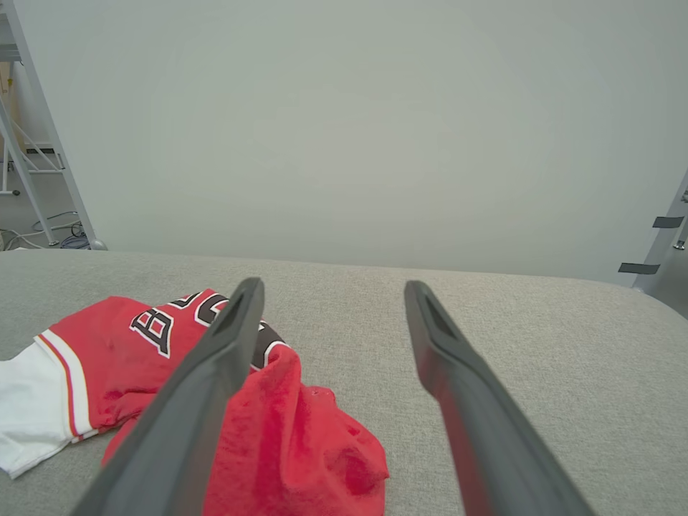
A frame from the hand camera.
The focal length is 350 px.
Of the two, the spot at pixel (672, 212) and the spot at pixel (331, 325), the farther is the spot at pixel (672, 212).
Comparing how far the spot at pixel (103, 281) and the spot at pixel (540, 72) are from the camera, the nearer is the spot at pixel (103, 281).
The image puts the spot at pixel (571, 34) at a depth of 50.5 cm.
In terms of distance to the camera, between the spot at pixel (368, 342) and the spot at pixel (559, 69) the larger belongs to the spot at pixel (559, 69).
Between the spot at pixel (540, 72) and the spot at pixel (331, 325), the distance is 49.2 cm.
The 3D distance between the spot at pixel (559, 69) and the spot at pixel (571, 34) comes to 4.7 cm.
